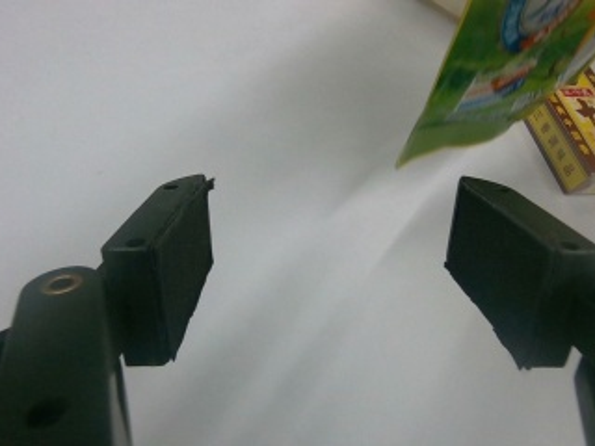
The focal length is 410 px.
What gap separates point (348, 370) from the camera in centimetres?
17.8

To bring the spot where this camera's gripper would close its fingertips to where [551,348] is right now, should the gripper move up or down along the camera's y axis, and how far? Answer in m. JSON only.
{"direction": "down", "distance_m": 0.028}

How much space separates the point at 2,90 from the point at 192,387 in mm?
190

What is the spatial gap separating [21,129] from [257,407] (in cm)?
18.3

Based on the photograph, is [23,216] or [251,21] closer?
[23,216]

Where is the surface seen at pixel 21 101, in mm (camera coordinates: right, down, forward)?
(-149, -66, 218)

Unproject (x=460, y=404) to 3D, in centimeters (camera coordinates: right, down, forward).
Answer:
(7.3, 8.1, 17.9)

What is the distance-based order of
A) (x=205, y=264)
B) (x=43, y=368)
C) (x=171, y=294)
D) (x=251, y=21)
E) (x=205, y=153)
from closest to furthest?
1. (x=43, y=368)
2. (x=171, y=294)
3. (x=205, y=264)
4. (x=205, y=153)
5. (x=251, y=21)

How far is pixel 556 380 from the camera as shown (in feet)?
0.633

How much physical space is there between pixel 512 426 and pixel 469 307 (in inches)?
2.19

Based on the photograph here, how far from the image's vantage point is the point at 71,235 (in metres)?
0.186

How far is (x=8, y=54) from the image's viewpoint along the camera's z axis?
233mm

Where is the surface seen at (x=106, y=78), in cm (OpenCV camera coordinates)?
(-11.1, -8.4, 23.7)

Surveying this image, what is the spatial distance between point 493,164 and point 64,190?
0.251 metres

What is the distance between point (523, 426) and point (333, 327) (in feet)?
0.315

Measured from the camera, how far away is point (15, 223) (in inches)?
7.24

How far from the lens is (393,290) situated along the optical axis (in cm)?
20.1

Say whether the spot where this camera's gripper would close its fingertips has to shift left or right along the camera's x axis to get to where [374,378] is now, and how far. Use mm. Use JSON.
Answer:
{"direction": "right", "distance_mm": 28}

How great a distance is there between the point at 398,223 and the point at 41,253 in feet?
0.575

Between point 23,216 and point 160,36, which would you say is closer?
point 23,216

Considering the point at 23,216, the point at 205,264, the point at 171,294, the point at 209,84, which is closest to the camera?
the point at 171,294

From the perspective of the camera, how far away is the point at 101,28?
257mm

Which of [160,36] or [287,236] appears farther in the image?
[160,36]

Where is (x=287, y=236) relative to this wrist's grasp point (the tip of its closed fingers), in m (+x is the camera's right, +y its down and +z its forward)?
(-0.012, 0.012, 0.098)

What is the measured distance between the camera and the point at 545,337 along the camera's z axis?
72 mm

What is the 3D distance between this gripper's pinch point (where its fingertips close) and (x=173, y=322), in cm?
4.7

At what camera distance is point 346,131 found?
0.825 ft
